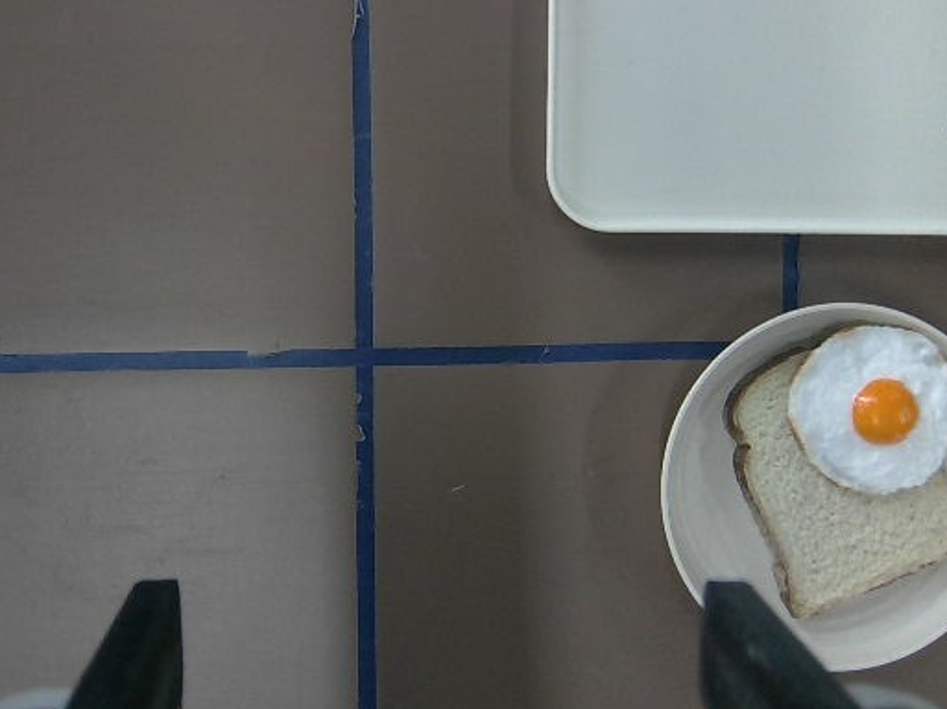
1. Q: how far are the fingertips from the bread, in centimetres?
39.9
